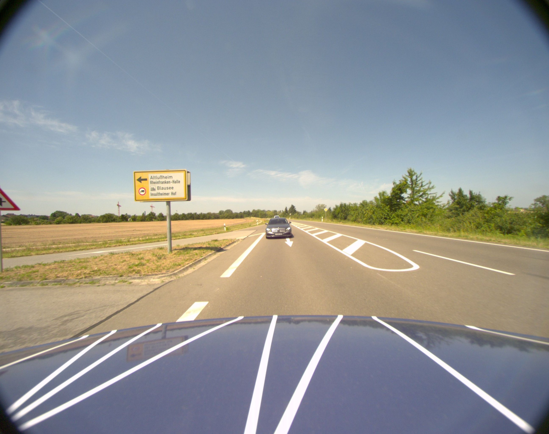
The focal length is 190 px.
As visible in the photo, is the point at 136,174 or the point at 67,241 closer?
the point at 136,174

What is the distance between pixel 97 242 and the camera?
64.1ft

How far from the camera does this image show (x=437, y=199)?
71.3ft

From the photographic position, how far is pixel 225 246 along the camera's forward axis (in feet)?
35.4

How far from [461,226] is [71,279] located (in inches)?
842

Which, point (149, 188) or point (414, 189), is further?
point (414, 189)

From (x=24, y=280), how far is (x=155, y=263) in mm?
3198

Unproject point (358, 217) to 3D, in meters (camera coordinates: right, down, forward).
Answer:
(13.07, -0.33, 30.47)

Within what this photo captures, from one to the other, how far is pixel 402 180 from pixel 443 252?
19.8m

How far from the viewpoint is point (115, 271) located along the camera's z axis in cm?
610

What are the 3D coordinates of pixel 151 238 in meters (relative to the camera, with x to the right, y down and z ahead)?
(-12.49, 1.96, 19.44)

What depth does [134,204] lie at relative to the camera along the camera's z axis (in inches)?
311

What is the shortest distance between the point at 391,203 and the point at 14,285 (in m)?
27.7

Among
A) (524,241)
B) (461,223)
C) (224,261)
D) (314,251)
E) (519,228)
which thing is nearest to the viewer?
(224,261)

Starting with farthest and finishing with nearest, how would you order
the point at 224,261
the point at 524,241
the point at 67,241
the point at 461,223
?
the point at 67,241, the point at 461,223, the point at 524,241, the point at 224,261

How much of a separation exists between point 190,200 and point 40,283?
189 inches

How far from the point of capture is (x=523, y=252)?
23.0 ft

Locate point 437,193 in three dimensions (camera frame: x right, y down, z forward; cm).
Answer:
(1823, -285, 2176)

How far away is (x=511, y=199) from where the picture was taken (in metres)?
12.3

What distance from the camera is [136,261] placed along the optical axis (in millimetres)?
7501

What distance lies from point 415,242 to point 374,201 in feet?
63.6

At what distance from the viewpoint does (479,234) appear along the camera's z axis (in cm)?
1255

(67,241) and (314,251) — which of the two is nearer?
(314,251)
